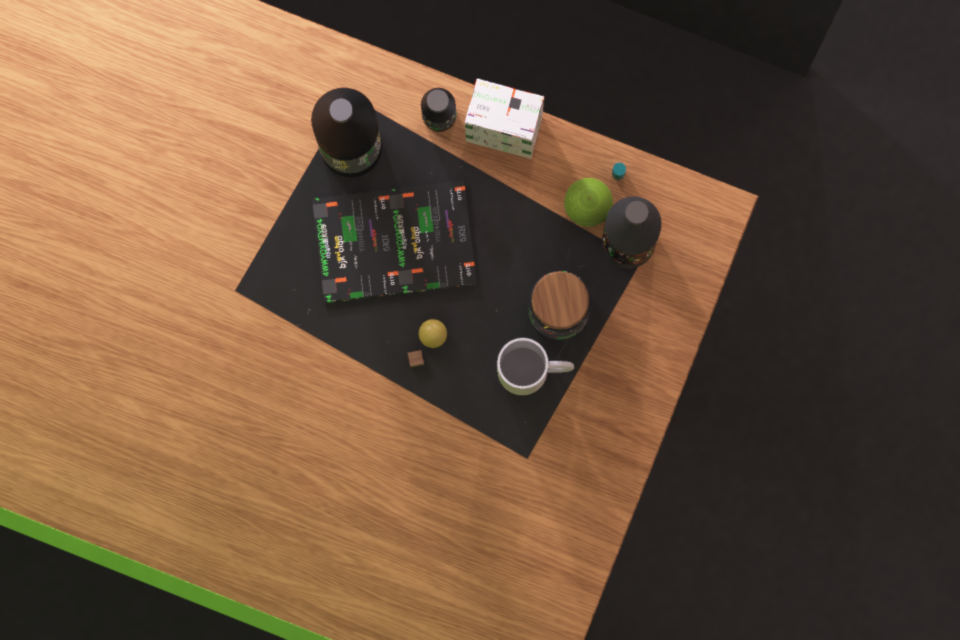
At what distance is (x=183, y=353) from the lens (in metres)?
4.885

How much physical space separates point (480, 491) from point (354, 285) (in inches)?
13.38

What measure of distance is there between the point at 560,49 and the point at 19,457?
121.9 centimetres

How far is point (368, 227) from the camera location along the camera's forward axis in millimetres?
4890

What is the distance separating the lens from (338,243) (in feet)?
16.037

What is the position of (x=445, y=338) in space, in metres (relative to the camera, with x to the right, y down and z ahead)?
(-0.048, 0.026, 4.860)

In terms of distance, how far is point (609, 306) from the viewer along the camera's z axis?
4.888 metres

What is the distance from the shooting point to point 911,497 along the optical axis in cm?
548.8

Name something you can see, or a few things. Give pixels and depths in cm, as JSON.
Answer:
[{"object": "jar", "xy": [559, 305], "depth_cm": 476.6}, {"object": "box", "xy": [504, 118], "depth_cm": 475.4}]

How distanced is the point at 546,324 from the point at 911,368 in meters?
0.956

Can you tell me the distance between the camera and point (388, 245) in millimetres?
4887

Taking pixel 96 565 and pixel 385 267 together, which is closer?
pixel 385 267

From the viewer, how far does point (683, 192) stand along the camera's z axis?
490.6 cm

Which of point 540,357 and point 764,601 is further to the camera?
point 764,601

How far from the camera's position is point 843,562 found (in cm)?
547.8

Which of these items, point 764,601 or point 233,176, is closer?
point 233,176

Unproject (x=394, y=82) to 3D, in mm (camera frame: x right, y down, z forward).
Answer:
(-121, -337, 4925)

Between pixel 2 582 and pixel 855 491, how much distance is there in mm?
1357
